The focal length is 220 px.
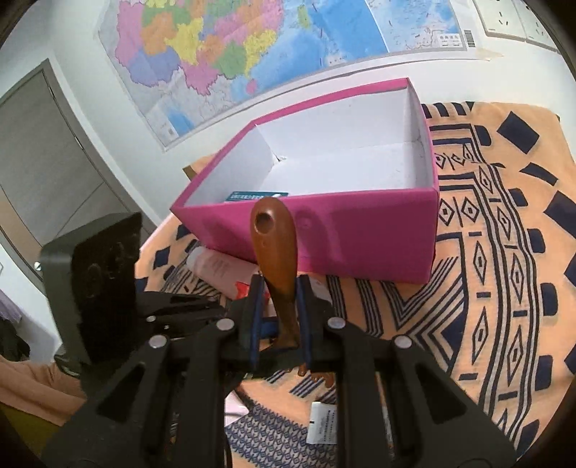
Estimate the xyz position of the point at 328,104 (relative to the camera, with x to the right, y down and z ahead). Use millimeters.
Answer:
(75, -186, 299)

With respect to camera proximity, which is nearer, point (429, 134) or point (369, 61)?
point (429, 134)

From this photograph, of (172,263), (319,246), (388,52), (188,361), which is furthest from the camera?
(172,263)

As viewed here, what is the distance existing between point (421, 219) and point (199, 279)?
11.29 inches

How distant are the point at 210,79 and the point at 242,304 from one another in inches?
19.80

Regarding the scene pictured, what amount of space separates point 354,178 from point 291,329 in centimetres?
23.2

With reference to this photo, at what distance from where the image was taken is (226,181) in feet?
1.12

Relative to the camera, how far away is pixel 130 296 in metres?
0.12

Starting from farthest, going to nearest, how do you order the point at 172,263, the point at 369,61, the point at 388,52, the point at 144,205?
the point at 144,205 → the point at 172,263 → the point at 369,61 → the point at 388,52

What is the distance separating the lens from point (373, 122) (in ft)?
0.94

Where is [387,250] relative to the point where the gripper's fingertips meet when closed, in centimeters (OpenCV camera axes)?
(7.5, -1.9, 1.3)

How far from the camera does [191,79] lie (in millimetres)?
425

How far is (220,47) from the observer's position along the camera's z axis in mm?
330

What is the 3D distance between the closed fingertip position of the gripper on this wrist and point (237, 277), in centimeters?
12.5

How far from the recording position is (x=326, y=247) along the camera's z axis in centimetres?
17.2

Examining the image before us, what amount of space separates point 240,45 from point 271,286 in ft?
1.42

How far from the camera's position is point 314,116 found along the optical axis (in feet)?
1.07

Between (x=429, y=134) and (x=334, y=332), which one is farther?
(x=429, y=134)

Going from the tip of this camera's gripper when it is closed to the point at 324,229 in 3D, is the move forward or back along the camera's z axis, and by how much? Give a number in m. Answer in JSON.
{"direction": "forward", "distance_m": 0.025}

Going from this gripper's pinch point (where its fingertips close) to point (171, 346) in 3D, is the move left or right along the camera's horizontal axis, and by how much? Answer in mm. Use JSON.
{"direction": "left", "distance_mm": 41}

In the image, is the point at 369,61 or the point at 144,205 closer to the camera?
the point at 369,61

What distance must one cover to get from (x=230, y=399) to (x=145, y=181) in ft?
4.00

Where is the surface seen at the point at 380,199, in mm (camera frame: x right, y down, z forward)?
(55, -14, 112)

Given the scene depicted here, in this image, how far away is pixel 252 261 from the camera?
0.861ft

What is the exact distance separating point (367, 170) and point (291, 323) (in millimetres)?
248

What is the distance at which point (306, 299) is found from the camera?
3.72 inches

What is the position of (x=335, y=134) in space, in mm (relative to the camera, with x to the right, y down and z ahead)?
(93, -151, 337)
